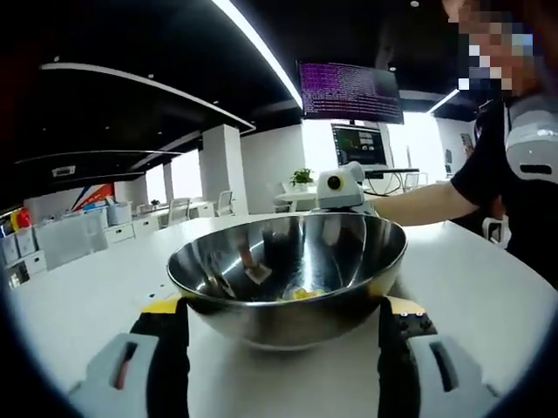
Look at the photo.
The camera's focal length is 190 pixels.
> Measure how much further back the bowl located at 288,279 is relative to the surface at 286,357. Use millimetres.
82 millimeters.
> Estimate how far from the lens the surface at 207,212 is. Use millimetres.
2876 millimeters.
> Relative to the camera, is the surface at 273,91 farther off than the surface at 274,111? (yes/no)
No.
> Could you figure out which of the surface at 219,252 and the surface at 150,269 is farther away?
The surface at 150,269.
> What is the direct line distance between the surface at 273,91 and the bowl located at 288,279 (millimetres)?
3928 millimeters.
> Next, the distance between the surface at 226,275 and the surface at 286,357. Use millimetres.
101 millimeters.
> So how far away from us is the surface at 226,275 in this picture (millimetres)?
176 millimeters.
